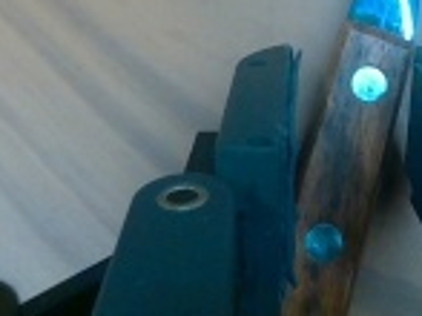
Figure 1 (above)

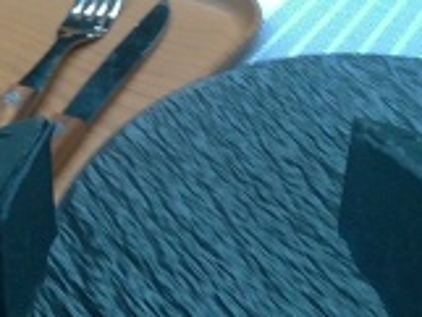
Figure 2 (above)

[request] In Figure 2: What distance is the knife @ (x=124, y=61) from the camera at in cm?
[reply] 24.7 centimeters
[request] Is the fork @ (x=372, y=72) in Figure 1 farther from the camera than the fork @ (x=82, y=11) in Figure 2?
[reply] no
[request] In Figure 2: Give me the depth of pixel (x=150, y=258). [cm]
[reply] 16.6 centimeters
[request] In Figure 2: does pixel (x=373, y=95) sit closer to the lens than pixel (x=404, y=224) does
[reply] no
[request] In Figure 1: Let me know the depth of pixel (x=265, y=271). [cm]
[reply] 7.7 centimeters
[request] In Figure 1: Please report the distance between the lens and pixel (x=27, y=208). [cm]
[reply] 11.1 centimeters
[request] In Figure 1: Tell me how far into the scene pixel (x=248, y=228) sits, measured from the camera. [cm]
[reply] 7.6 centimeters
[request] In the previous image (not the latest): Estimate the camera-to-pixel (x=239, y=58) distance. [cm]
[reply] 11.3 centimeters
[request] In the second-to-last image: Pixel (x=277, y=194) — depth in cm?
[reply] 7.5 centimeters
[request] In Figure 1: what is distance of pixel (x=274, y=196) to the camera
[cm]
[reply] 7.5 centimeters
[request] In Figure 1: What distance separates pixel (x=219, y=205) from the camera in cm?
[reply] 7.0 centimeters
